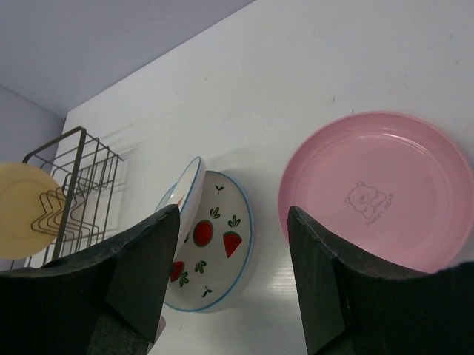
Suppose the pink plate @ <381, 177> gets flicked horizontally so it crosses the whole picture before leaving. Does it go left or right?
left
Should someone behind the camera, looking the same way, grab the pink plate @ <381, 177> with their left or right hand if they want to reach across their body?
left
